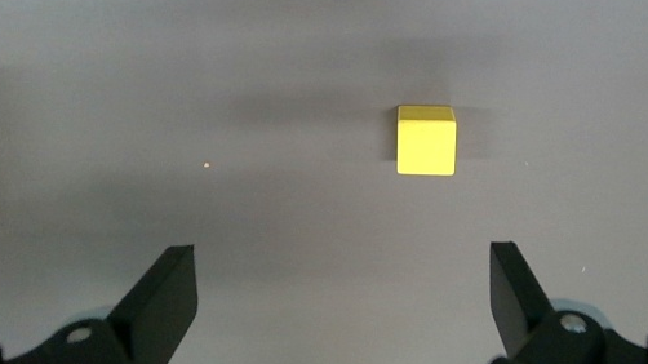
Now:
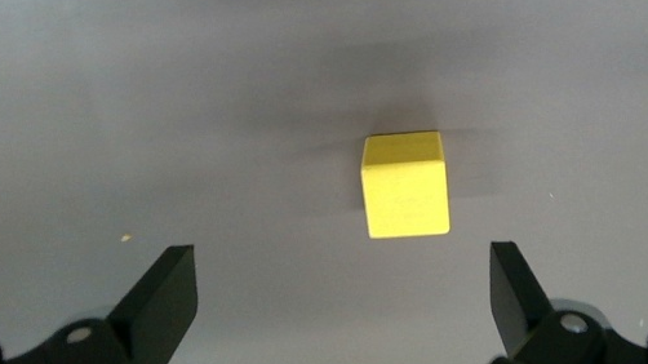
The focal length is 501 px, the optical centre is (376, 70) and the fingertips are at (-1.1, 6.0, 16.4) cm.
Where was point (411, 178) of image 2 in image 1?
[431, 132]
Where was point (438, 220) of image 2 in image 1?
[447, 164]
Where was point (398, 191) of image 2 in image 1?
[421, 140]
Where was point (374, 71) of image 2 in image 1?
[409, 57]
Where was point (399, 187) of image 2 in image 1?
[422, 138]
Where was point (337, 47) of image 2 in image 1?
[384, 37]
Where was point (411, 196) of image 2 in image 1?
[430, 145]
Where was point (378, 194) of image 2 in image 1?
[407, 141]
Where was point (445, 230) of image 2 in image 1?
[452, 172]
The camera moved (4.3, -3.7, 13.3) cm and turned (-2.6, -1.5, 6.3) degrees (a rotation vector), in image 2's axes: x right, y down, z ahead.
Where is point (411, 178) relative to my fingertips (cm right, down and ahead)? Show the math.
Match in image 1: (431, 132)
Lens distortion: small
With the camera's turn undone = (431, 132) rotated by (2.6, 1.5, -6.3) degrees = (449, 102)
Disparity in y = 102 - 178 = -76 px
Pixels from centre = 102 - 70 = 32 px
Depth = (focal length * move down - pixels from centre * move ahead) / disparity = (501 * (-3.7) - 32 * 13.3) / (-76) = (-1853.7 - 425.6) / (-76) = -2279.3 / (-76) = 30.0 cm
Right of the camera = (x - centre x) * depth / focal length = (411 - 376) * 30.0 / 501 = 2.1 cm
Down from the camera = (y - centre y) * depth / focal length = (178 - 70) * 30.0 / 501 = 6.5 cm
From the fingertips = (right, down, depth) - fingertips = (2.1, 6.5, 30.0) - (-1.1, 6.0, 16.4) = (3.2, 0.5, 13.6) cm
Between the fingers? no
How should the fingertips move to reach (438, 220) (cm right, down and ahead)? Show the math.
Match in image 1: (447, 164)
Lens distortion: small
With the camera's turn undone = (447, 164) rotated by (2.6, 1.5, -6.3) degrees = (468, 132)
Disparity in y = 132 - 220 = -88 px
Pixels from centre = 132 - 70 = 62 px
Depth = (focal length * move down - pixels from centre * move ahead) / disparity = (501 * (-3.7) - 62 * 13.3) / (-88) = (-1853.7 - 824.6) / (-88) = -2678.3 / (-88) = 30.4 cm
Right of the camera = (x - centre x) * depth / focal length = (438 - 376) * 30.4 / 501 = 3.8 cm
Down from the camera = (y - centre y) * depth / focal length = (220 - 70) * 30.4 / 501 = 9.1 cm
From the fingertips = (right, down, depth) - fingertips = (3.8, 9.1, 30.4) - (-1.1, 6.0, 16.4) = (4.9, 3.1, 14.0) cm
Between the fingers? no
